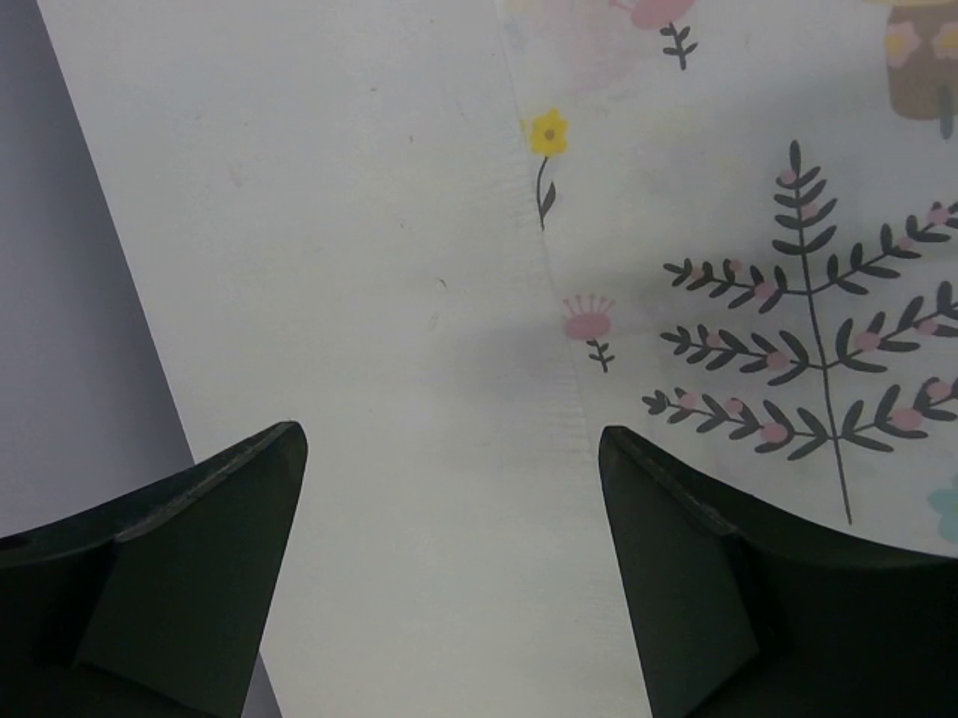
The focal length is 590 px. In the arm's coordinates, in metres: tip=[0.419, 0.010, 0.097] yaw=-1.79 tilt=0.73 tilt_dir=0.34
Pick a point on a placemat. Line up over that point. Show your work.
Placemat: pixel (719, 299)
Spot straight below the gripper: (548, 360)
Error right in the image: about 0.056 m
Error up in the image: about 0.028 m
Image right, in the arm's axes = (cos(yaw), sin(yaw)) = (cos(-1.79), sin(-1.79)) = (-0.217, -0.976)
Image up, in the arm's axes = (-sin(yaw), cos(yaw)) = (0.976, -0.217)
Move = error right * image right + error up * image up = 0.056 * (-0.217, -0.976) + 0.028 * (0.976, -0.217) = (0.015, -0.061) m
New position = tip + move = (0.419, 0.010) + (0.015, -0.061) = (0.434, -0.051) m
Distance to move = sqrt(0.015^2 + (-0.061)^2) = 0.063 m
Lined up to begin with (within 0.02 m)? 0.063 >= 0.02, so no
